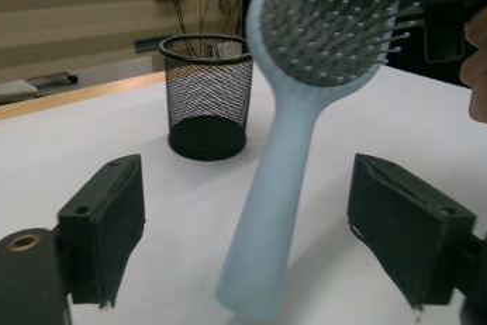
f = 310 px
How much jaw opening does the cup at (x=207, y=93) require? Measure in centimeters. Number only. 7.5
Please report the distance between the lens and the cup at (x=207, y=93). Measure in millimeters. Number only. 261
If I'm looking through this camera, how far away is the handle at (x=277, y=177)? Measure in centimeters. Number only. 14.4
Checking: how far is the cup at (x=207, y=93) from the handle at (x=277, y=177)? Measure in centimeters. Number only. 13.8
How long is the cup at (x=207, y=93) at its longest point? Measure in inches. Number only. 4.9
